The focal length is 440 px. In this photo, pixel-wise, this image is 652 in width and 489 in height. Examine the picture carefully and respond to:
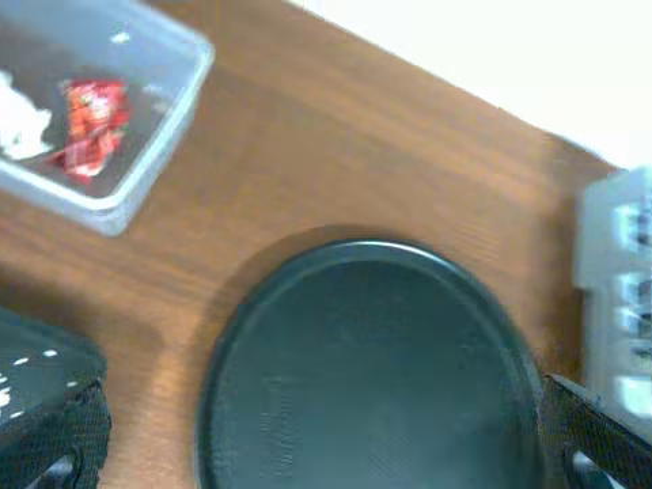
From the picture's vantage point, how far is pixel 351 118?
536 mm

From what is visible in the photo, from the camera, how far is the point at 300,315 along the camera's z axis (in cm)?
43.3

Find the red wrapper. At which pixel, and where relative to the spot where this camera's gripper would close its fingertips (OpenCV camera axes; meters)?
(91,116), offset (-0.216, -0.153, 0.311)

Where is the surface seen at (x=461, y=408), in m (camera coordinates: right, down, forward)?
(0.140, 0.170, 0.455)

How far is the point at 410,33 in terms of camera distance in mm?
576

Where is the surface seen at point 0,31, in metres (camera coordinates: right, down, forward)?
(-0.321, -0.210, 0.431)

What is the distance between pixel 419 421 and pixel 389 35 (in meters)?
0.479

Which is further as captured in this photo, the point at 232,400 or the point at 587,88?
the point at 587,88

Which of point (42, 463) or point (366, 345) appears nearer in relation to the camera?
point (42, 463)

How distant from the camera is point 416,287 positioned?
0.484 meters

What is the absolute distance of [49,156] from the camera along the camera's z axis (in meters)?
0.404

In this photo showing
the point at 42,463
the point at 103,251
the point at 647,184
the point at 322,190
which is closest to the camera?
the point at 42,463

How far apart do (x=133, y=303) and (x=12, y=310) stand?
0.093 m

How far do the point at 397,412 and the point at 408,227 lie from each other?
0.201 meters

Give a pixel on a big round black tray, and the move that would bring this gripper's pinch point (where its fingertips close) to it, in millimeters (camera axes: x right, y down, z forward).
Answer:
(364, 367), offset (39, 88, 341)

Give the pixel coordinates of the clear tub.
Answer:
(184, 82)

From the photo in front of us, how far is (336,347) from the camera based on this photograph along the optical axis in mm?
434

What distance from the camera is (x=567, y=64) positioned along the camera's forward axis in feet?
1.819

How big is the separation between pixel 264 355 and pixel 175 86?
11.10 inches

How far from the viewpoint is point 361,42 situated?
58.6cm
